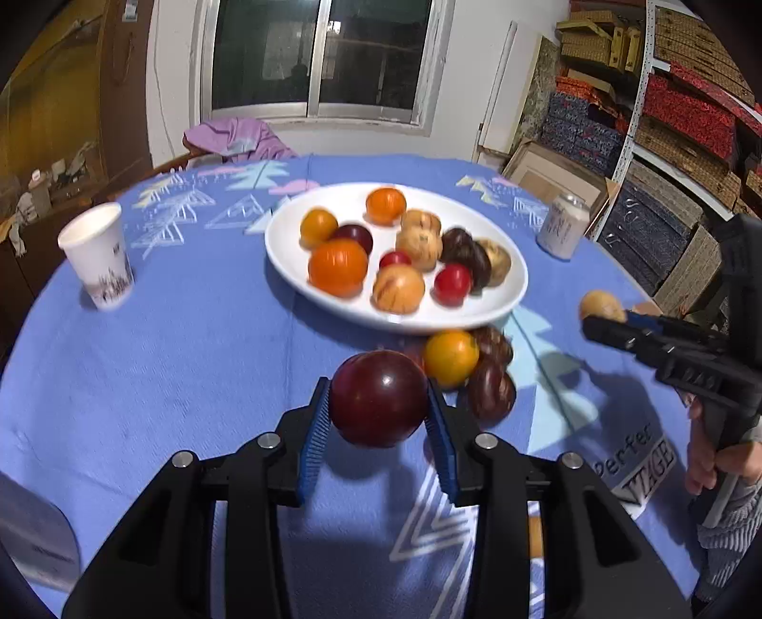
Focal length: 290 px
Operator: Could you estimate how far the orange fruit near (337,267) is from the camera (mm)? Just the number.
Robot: 207
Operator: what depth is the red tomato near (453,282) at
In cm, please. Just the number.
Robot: 22.7
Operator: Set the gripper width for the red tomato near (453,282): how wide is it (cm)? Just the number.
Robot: 3.0
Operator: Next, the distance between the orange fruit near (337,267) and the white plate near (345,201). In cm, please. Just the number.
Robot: 16.9
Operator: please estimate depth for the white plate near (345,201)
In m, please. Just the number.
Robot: 0.340
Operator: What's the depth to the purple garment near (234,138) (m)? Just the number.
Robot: 0.829
